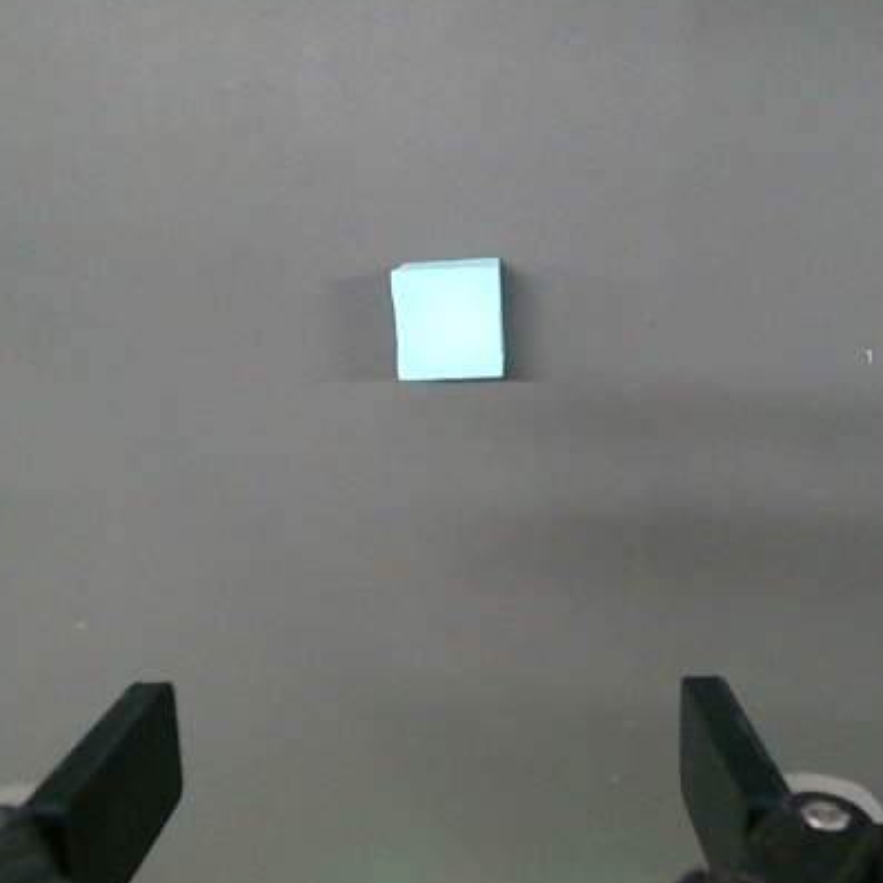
fingers to the blue block near <448, 299> how far
I need it in inches. Return JSON.
=> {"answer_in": 14.2}
